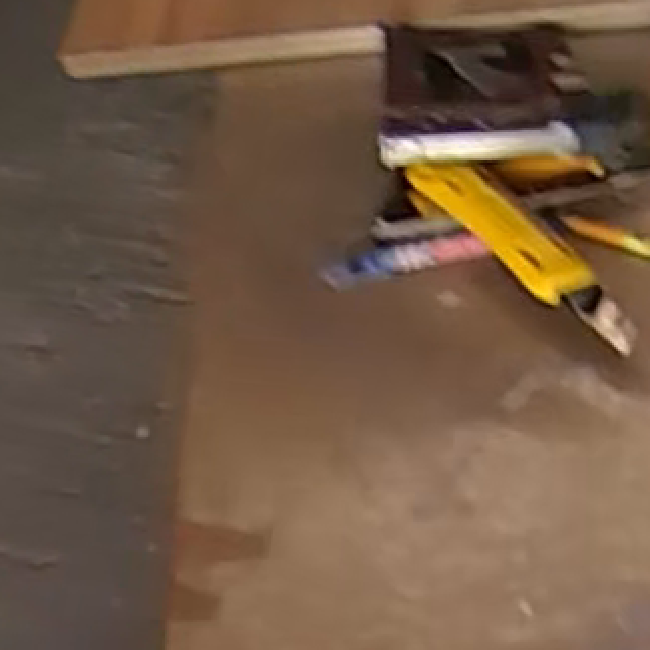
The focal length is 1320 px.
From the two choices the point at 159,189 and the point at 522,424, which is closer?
the point at 522,424

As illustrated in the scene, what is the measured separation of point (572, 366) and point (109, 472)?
1.07 m

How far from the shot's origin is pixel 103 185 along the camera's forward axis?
1.98 m

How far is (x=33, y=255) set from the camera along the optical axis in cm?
191.8

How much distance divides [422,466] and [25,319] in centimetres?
126.7

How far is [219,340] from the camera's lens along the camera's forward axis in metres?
0.72

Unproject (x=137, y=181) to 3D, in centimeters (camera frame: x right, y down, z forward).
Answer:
(-27.2, -21.2, 197.4)

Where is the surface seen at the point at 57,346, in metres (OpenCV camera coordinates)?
(-0.347, 0.024, 1.803)

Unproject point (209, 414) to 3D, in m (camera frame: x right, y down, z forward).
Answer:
(-0.057, 0.044, 0.684)

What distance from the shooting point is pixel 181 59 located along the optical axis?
2.912 ft

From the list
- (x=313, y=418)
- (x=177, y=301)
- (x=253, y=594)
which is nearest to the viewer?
(x=253, y=594)

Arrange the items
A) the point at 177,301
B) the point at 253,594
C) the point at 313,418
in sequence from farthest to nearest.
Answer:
the point at 177,301
the point at 313,418
the point at 253,594

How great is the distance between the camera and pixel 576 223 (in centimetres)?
71.6

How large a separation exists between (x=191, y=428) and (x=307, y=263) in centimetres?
11.7

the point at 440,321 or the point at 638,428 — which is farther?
the point at 440,321

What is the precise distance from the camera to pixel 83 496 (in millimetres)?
1637

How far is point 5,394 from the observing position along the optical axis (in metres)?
1.76

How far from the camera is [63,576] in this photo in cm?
156.9

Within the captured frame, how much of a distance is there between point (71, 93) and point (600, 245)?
4.785 ft

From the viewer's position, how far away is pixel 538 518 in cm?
61.5

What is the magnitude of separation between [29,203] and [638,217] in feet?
4.60

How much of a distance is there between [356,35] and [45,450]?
3.142ft
